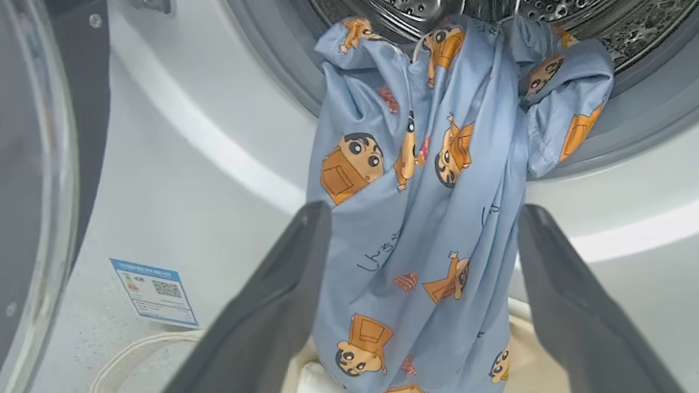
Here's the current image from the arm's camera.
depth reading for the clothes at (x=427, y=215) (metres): 0.337
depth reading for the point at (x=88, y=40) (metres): 0.263
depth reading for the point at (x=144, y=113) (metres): 0.349
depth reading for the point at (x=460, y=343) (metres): 0.372
